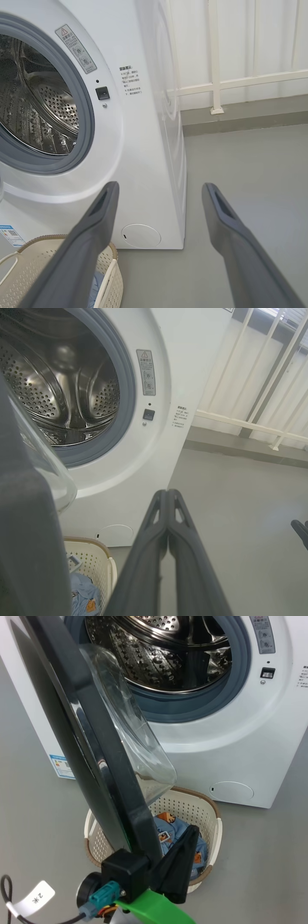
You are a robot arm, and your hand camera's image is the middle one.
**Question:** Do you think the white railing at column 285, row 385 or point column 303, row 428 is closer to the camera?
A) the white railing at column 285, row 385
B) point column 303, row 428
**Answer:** A

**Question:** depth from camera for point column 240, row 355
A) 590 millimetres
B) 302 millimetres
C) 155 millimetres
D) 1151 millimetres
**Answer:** D

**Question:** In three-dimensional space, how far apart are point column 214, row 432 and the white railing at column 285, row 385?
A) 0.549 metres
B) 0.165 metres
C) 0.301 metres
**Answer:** A

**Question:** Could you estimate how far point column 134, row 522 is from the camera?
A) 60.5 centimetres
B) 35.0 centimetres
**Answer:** A

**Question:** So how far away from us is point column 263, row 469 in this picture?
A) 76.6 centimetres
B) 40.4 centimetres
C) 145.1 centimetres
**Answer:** C

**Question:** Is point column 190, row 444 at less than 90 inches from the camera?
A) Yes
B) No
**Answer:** A

